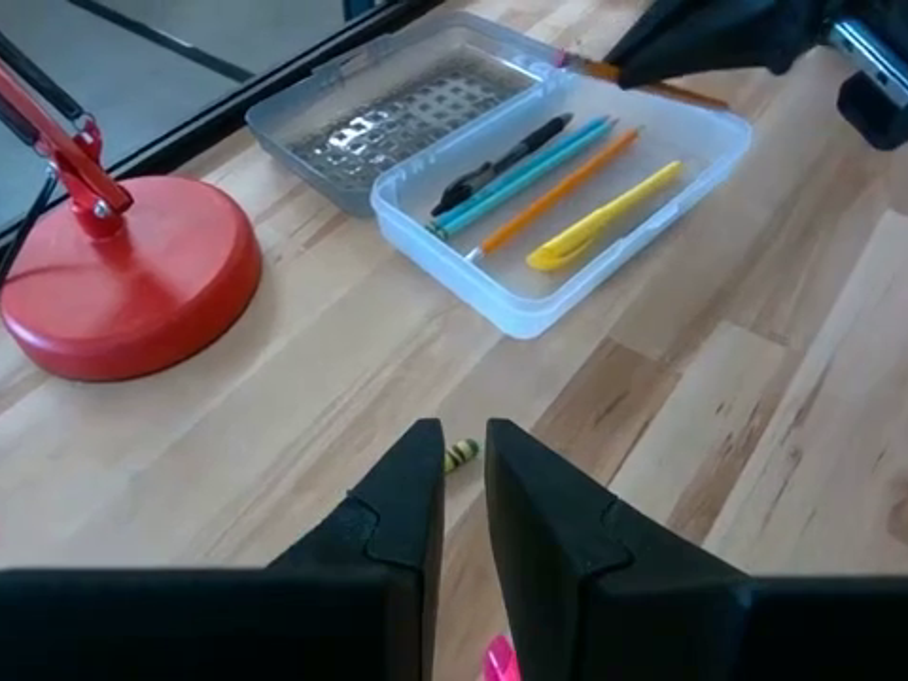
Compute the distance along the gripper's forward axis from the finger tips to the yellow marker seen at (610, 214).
28.5 cm
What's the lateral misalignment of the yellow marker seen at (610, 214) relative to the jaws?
right by 10.9 cm
